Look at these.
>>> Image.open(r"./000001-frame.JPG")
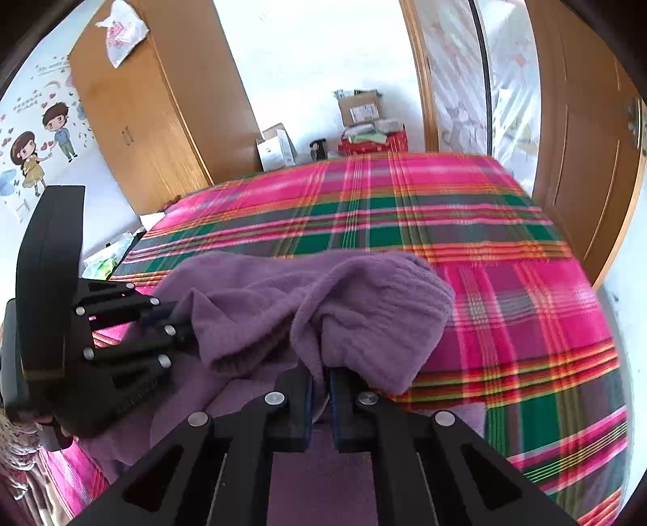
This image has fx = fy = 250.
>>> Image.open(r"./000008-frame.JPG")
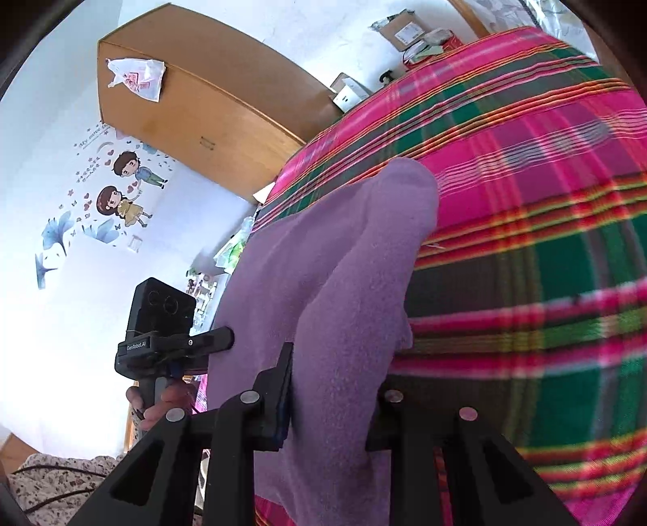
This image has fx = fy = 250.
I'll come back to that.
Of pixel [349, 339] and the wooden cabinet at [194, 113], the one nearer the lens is pixel [349, 339].
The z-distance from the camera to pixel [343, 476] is 0.078 metres.
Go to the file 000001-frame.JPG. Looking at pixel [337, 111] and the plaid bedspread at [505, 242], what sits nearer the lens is the plaid bedspread at [505, 242].
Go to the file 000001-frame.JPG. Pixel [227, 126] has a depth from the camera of 1.026 metres.
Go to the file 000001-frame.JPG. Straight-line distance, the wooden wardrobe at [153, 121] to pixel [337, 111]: 0.941 metres.
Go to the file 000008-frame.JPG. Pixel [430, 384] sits 0.117 metres from the camera.
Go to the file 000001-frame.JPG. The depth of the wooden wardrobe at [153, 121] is 0.757 metres.
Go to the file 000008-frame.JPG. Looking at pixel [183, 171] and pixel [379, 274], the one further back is pixel [183, 171].
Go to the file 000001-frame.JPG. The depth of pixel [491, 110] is 0.970 metres.
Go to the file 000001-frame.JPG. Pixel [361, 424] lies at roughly 0.068 metres from the camera.
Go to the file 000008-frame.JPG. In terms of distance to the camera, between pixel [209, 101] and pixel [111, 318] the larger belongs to pixel [111, 318].
